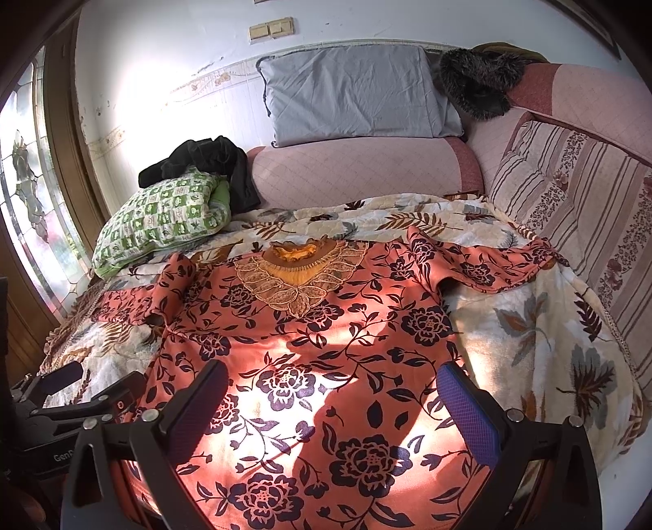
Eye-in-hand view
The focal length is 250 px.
Which sits in front relative to the camera, the surface at x=118, y=255 or the surface at x=399, y=440?
The surface at x=399, y=440.

Which sits in front relative to the camera, the surface at x=467, y=460 or the surface at x=520, y=199?
The surface at x=467, y=460.

Which sits in front relative to the camera, the surface at x=403, y=436 or the surface at x=312, y=182?
The surface at x=403, y=436.

What is the direct line distance between the surface at x=313, y=388 and the surface at x=399, y=440?
116 mm.

